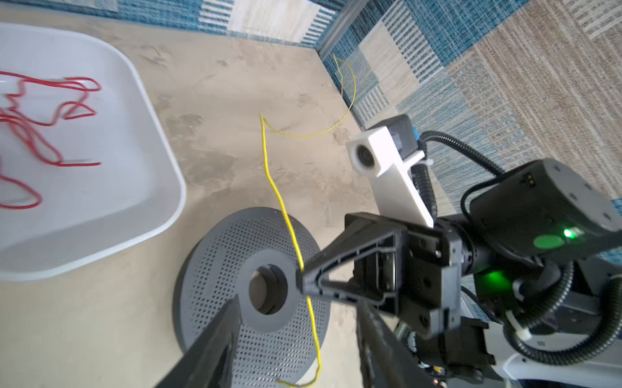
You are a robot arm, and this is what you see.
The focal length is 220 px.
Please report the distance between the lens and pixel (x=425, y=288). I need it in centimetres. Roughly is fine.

From the viewpoint of this photo, pixel (x=425, y=288) is 16 cm away.

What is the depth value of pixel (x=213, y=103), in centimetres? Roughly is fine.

In this image, the depth of pixel (x=213, y=103) is roughly 41 cm.

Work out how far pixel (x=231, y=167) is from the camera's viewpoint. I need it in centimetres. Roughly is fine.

Seen from the camera, pixel (x=231, y=167) lies at a depth of 38 cm.

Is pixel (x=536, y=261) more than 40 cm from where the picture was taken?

no

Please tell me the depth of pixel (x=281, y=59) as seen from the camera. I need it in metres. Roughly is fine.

The depth of pixel (x=281, y=59) is 0.58 m.

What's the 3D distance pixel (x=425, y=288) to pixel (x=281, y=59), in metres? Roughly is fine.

The segment joining pixel (x=425, y=288) and pixel (x=281, y=59) has a length of 0.59 m.

